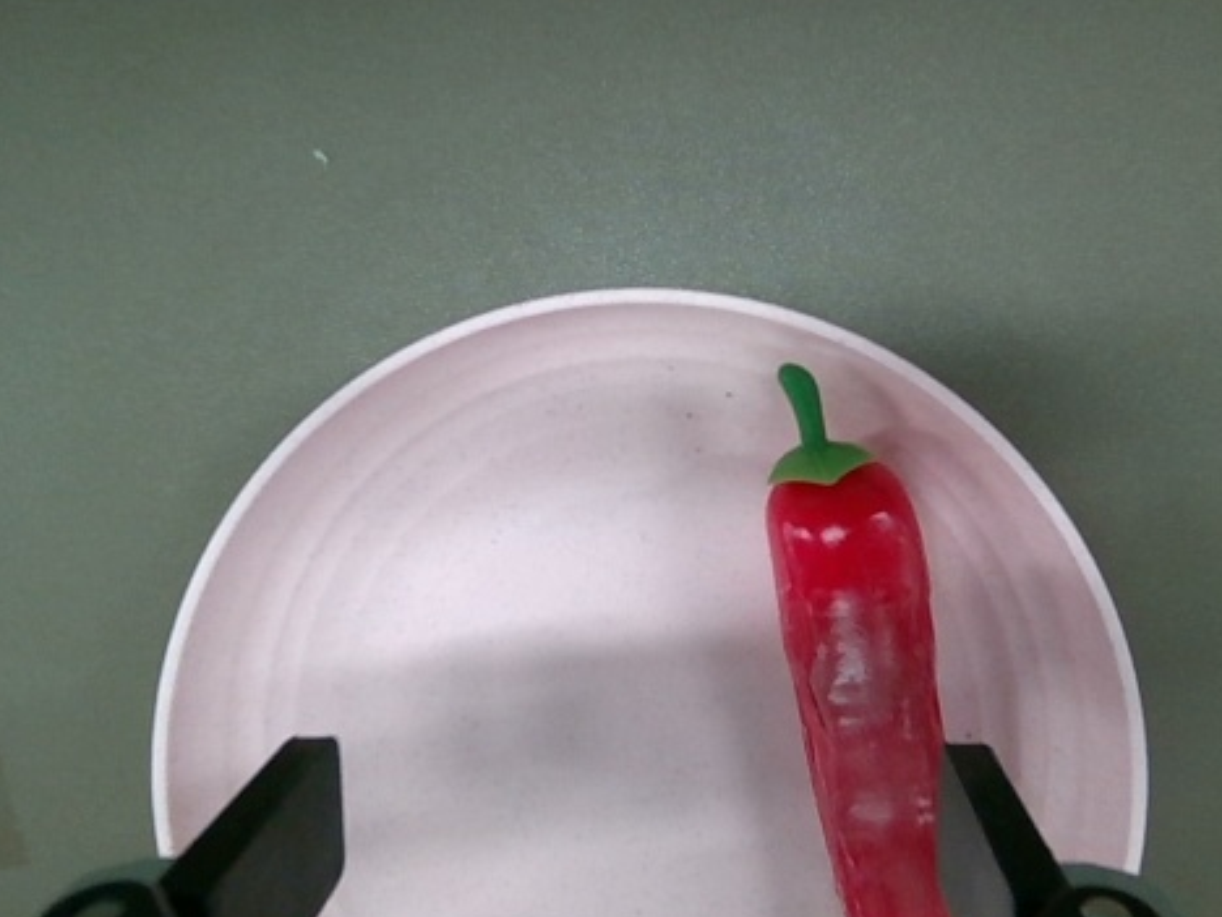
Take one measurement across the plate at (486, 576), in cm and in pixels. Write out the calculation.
Actual size ~ 18.6 cm
Edges: (171, 642), (1124, 642)
Size in the image = 1124 - 171 = 953 px
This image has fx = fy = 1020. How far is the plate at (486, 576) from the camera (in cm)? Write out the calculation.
Depth = focal length * actual size / size in the image = 1020 * 18.6 / 953 = 19.9 cm
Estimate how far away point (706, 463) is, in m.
0.219
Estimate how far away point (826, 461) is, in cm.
19.1
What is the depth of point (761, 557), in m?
0.219
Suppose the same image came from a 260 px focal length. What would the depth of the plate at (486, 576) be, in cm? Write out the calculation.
Depth = focal length * actual size / size in the image = 260 * 18.6 / 953 = 5.1 cm
